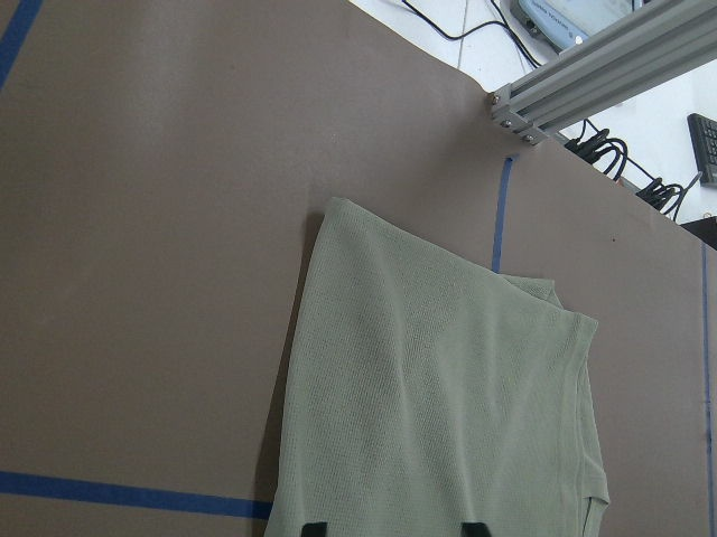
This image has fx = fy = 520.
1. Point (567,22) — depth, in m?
Maybe 0.796 metres.
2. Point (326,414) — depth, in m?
Maybe 0.361 metres.
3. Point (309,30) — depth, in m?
Maybe 0.416 metres.
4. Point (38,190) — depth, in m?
Maybe 0.289 metres.
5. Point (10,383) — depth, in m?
Maybe 0.266 metres.
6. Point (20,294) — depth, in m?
Maybe 0.276 metres.
